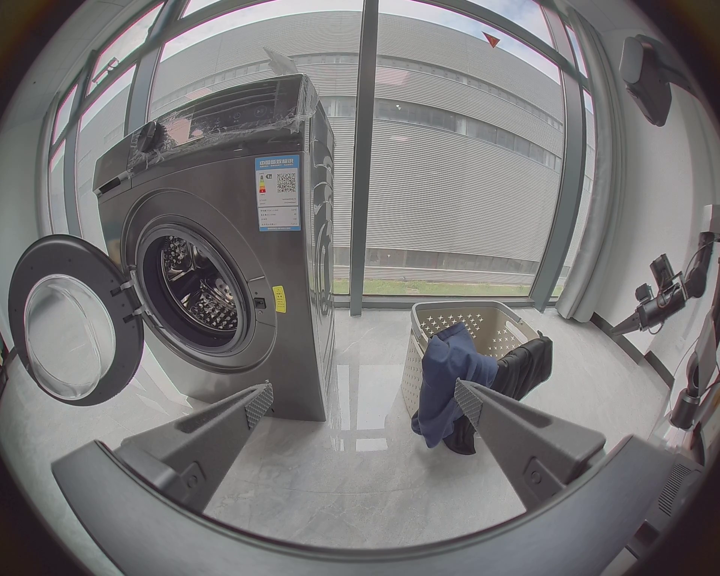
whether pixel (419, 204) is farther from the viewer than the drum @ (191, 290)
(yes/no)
yes
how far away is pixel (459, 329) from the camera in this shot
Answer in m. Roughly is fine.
0.44m from the camera.
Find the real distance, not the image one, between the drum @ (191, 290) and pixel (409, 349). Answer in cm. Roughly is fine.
It's about 74cm.
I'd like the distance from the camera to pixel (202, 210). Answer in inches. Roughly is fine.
Roughly 10in from the viewpoint.
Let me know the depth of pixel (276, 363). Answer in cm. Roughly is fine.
Estimated at 42cm.
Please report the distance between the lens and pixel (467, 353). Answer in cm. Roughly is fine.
Roughly 37cm.
